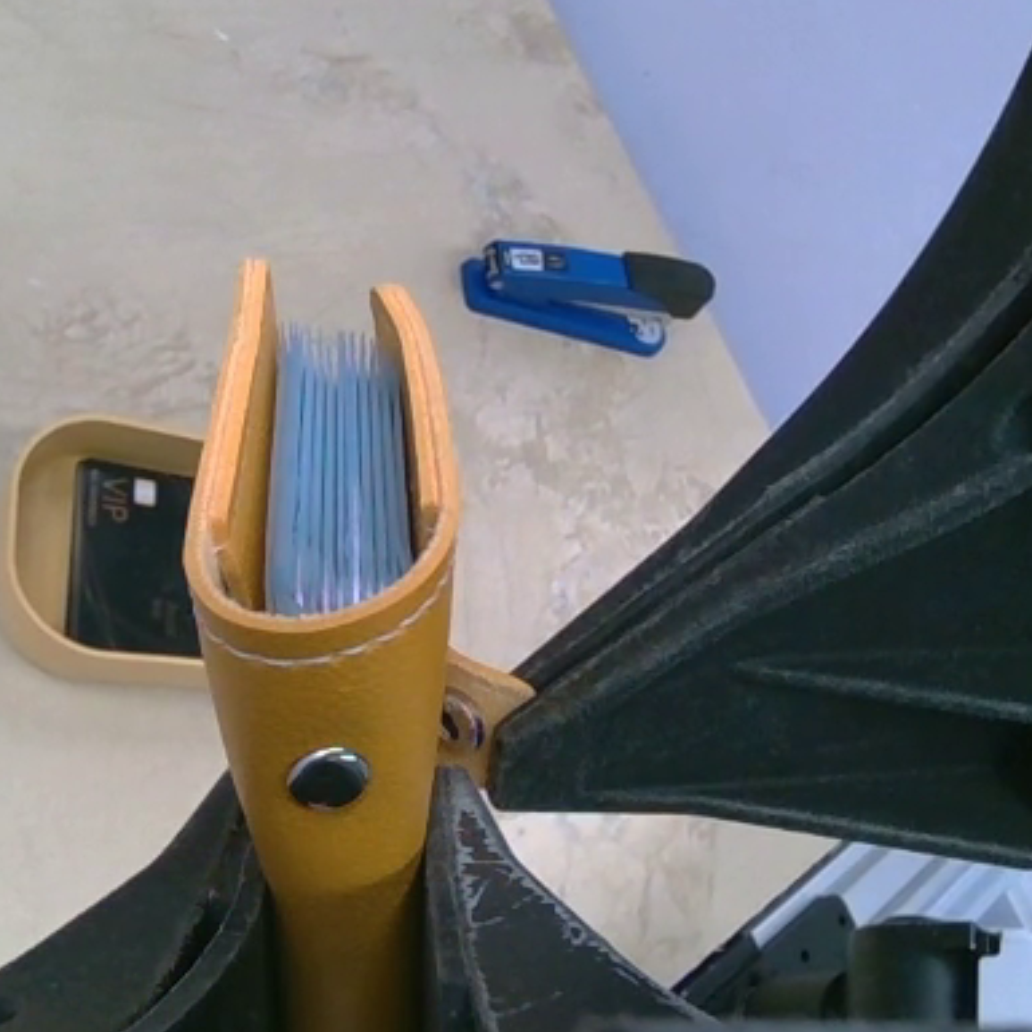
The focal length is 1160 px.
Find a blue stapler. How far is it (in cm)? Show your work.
Location: (583, 293)
Opposite edges: (462, 278), (699, 312)
Apparent size = √((699 − 462)² + (312 − 278)²) = 239 px
True size ≈ 14.8 cm
Depth = focal length × true size / apparent size = 1160 × 14.8 / 239 = 71.8 cm
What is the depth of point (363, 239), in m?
0.630
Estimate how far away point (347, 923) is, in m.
0.109
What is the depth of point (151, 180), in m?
0.565
